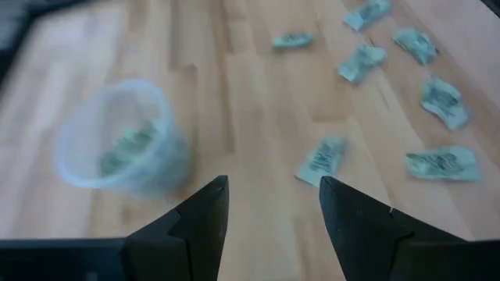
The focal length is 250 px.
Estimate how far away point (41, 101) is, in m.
0.397
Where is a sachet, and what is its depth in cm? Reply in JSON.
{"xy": [322, 159], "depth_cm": 24.1}
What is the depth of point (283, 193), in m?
0.240
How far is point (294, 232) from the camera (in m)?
0.221
